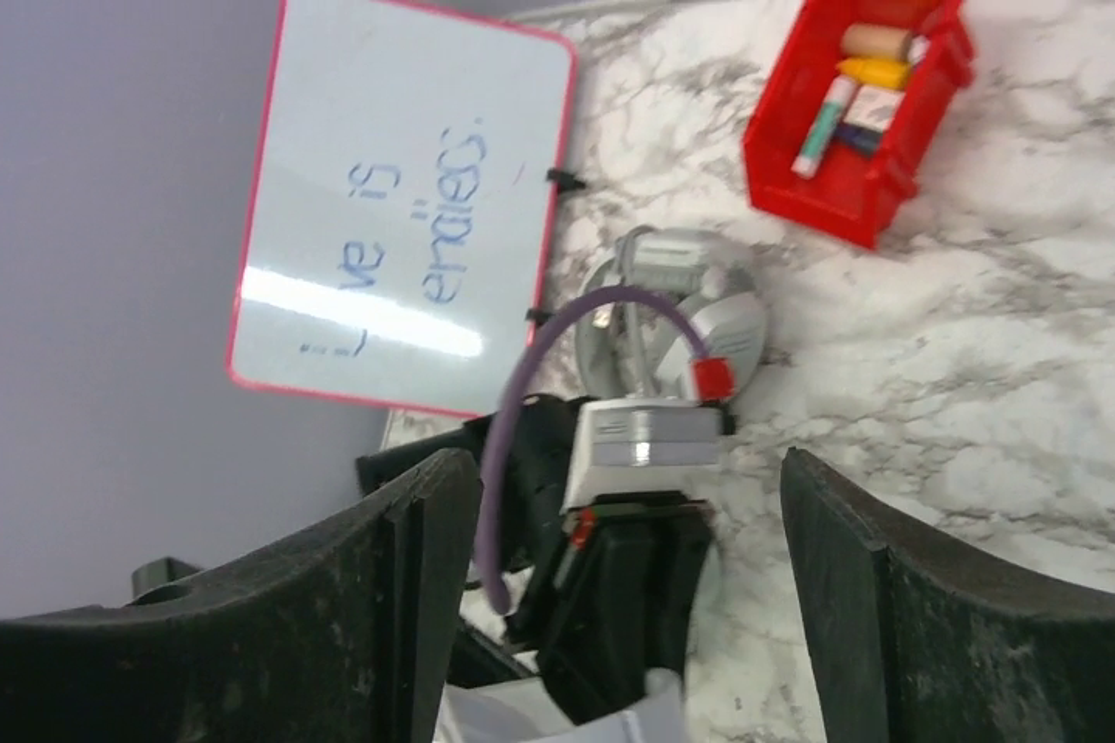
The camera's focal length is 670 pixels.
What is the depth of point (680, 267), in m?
0.529
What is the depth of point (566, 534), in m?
0.297
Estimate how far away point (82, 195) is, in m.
0.661
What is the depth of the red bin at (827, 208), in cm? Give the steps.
Actual size ≈ 12.9 cm
Edge pixels: (774, 66), (931, 137)
Apparent size = sqrt((931 - 774)^2 + (137 - 66)^2) = 172 px
Depth = focal length * actual size / apparent size = 670 * 12.9 / 172 = 50.2 cm
